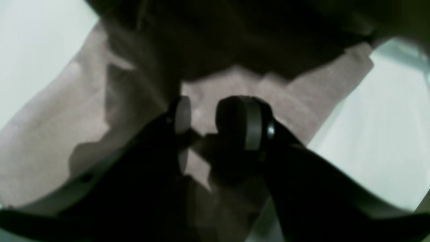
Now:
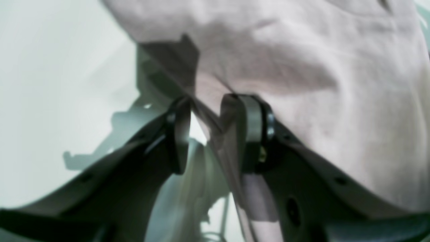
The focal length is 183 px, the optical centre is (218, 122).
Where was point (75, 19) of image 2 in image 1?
out of view
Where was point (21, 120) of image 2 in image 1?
out of view
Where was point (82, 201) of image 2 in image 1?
on the gripper
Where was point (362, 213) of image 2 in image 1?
on the gripper
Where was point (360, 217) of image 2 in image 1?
on the gripper
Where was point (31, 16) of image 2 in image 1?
out of view
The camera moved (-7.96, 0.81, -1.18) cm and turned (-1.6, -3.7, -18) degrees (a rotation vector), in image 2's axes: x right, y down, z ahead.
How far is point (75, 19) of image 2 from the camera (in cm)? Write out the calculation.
Same point in image 1: out of view, so can't triangulate
Estimated depth ≈ 13.0 cm
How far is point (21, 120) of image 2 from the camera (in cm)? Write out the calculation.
Same point in image 1: out of view, so can't triangulate
Estimated depth ≈ 13.8 cm
